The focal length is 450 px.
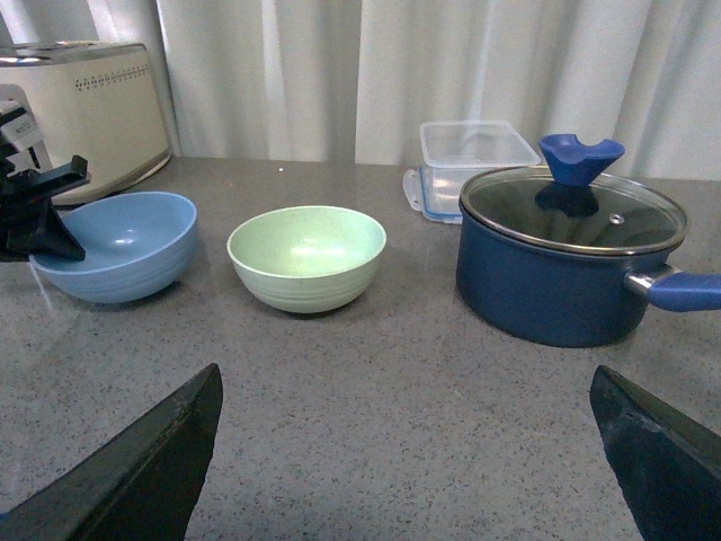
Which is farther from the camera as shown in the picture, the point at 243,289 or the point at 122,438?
the point at 243,289

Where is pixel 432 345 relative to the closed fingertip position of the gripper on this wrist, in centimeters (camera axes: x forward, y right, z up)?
(24.5, 4.7, -3.1)

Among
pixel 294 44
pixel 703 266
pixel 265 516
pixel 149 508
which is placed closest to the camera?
pixel 149 508

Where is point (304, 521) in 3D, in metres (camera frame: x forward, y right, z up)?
(0.227, -0.029, -0.125)

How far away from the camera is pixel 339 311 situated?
383 mm

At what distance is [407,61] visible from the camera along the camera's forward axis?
65.6cm

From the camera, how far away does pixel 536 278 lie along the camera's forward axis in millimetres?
317

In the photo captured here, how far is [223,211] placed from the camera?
574mm

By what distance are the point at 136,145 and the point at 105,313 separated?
364 millimetres

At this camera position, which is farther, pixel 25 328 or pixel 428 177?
pixel 428 177

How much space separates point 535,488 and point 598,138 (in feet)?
1.941

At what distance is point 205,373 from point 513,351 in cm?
29.0

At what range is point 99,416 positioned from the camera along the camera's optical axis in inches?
11.24

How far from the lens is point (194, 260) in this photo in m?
0.458

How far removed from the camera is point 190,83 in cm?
70.0

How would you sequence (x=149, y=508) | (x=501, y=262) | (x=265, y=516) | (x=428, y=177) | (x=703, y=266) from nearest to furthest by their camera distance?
(x=149, y=508) < (x=265, y=516) < (x=501, y=262) < (x=703, y=266) < (x=428, y=177)

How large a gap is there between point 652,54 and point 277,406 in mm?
689

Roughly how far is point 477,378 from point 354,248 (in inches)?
6.82

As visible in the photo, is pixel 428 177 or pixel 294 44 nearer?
pixel 428 177

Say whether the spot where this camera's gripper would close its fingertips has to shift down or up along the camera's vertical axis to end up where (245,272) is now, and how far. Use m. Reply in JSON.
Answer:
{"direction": "up", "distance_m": 0.025}

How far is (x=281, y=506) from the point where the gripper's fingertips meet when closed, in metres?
0.173

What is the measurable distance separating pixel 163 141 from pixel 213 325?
0.477 meters

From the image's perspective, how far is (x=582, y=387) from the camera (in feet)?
1.006

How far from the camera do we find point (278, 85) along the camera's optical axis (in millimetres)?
696

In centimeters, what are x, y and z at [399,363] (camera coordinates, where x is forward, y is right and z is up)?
(32.8, 2.8, -6.4)

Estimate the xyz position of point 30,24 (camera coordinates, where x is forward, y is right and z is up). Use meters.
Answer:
(0.690, -0.511, 0.390)

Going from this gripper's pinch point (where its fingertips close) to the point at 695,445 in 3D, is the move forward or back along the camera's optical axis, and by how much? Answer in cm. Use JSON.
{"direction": "back", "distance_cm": 2.7}
